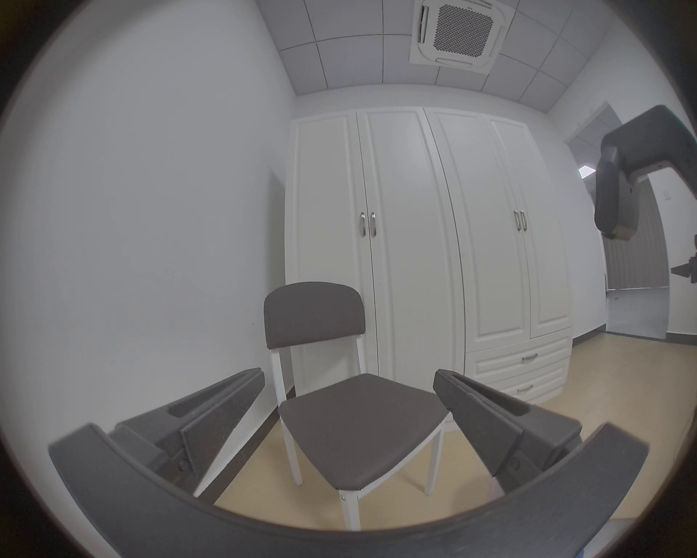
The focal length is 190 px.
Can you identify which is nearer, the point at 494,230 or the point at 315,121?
the point at 494,230

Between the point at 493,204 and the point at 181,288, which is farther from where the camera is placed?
the point at 493,204

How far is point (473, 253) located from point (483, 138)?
2.341 feet

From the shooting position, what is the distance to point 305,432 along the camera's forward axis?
35.6 centimetres

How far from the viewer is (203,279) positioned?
584 millimetres

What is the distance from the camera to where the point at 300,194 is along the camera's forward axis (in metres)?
0.85

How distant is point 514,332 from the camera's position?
2.319ft

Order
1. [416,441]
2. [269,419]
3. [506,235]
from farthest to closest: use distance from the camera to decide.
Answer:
1. [269,419]
2. [506,235]
3. [416,441]

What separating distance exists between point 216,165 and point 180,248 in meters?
0.41

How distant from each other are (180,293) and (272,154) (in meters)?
1.13

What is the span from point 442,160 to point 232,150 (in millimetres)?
1041

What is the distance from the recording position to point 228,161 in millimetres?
700

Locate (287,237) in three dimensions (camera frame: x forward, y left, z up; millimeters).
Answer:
(850, 286, 203)

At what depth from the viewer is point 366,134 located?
837mm

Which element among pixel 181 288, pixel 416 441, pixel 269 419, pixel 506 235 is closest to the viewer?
pixel 416 441

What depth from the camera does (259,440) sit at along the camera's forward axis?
706 mm

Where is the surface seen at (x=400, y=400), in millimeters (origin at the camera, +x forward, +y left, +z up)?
(472, -149, -343)

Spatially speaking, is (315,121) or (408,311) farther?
(315,121)

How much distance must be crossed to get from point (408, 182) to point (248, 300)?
956 mm

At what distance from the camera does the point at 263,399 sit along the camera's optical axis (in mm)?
849

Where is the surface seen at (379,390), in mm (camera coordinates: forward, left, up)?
(544, -101, -352)

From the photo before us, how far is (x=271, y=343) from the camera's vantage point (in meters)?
0.52

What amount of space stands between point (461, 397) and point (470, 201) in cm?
98.0
